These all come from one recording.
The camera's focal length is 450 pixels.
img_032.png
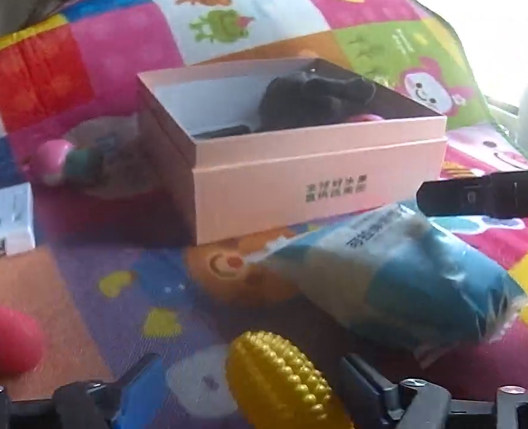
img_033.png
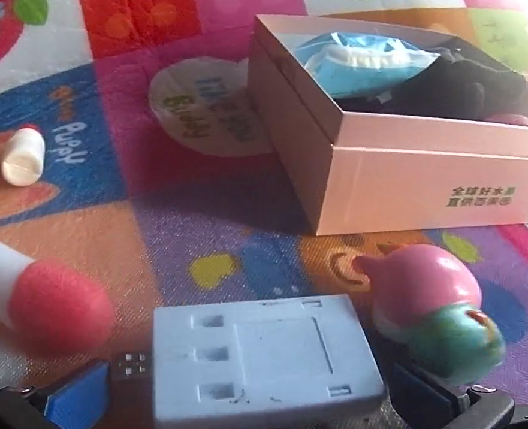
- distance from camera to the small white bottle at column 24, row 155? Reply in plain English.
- It's about 234 millimetres away.
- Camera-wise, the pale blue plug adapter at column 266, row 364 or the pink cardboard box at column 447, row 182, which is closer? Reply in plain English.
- The pale blue plug adapter is closest.
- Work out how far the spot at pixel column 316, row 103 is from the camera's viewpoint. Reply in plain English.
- I'd estimate 217 millimetres.
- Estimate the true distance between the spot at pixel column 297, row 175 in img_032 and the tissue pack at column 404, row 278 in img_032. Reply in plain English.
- It comes to 114 millimetres.
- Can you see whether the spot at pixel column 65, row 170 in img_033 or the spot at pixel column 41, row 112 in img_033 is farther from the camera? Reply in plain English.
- The spot at pixel column 41, row 112 in img_033 is farther.
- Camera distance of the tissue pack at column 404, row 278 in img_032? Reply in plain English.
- I'd say 188 millimetres.
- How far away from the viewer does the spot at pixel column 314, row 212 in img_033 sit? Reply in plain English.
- The camera is 228 millimetres from the spot at pixel column 314, row 212 in img_033.
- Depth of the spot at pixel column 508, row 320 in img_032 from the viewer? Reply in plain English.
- It's about 186 millimetres away.
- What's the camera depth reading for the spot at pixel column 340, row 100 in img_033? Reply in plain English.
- Roughly 299 millimetres.
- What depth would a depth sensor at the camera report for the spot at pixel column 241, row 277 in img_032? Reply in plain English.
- The camera is 252 millimetres from the spot at pixel column 241, row 277 in img_032.
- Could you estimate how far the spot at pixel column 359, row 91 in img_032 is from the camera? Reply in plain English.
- About 347 millimetres.
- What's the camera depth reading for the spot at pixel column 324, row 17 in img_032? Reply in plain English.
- 540 millimetres.
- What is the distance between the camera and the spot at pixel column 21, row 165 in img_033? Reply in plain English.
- Approximately 237 millimetres.
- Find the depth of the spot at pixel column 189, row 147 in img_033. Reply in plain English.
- The spot at pixel column 189, row 147 in img_033 sits about 294 millimetres away.
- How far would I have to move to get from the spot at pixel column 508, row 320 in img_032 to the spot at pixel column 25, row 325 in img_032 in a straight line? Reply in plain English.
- I get 225 millimetres.
